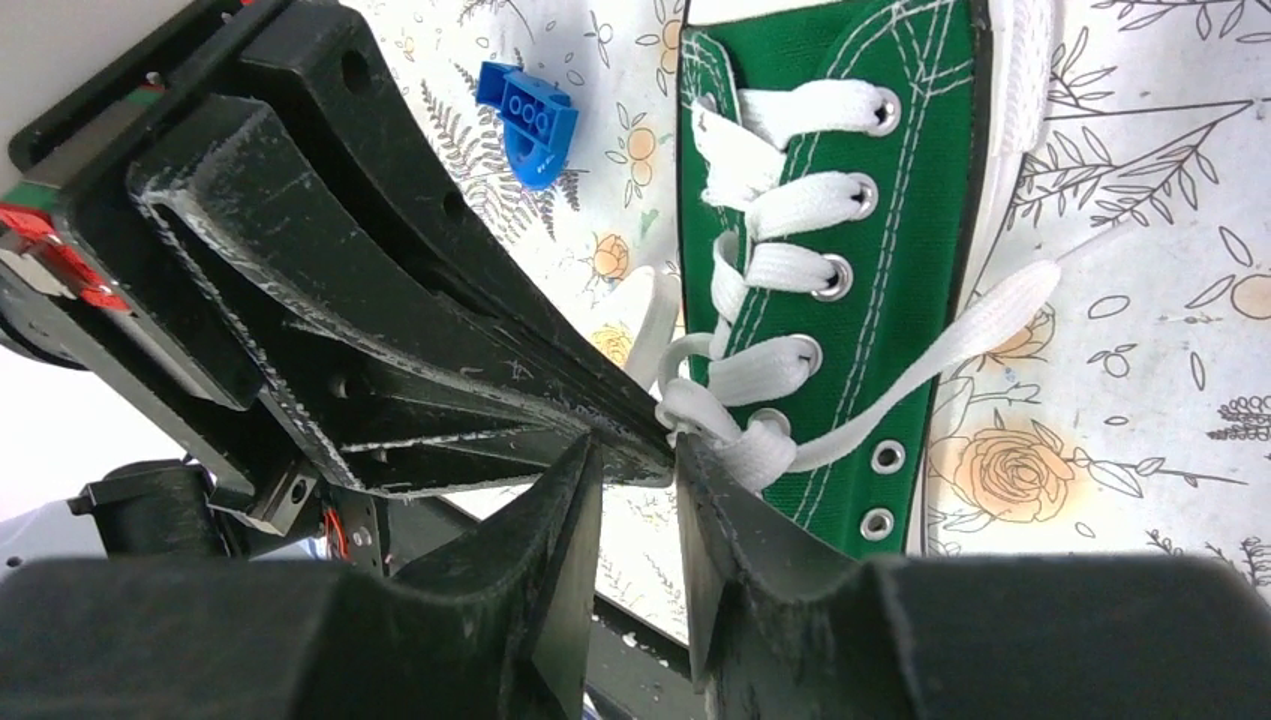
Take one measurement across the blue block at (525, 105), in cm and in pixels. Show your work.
Real span ~ 4.5 cm
Edge pixels: (505, 65), (560, 171)
Apparent span = sqrt((560 - 505)**2 + (171 - 65)**2) = 119 px
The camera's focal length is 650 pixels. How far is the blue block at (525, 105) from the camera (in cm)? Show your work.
Depth = focal length * real span / apparent span = 650 * 4.5 / 119 = 24.6 cm
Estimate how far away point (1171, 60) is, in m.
0.134
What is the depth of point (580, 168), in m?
0.252
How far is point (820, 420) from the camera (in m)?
0.140
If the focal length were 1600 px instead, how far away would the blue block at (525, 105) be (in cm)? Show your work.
Depth = focal length * real span / apparent span = 1600 * 4.5 / 119 = 60.5 cm
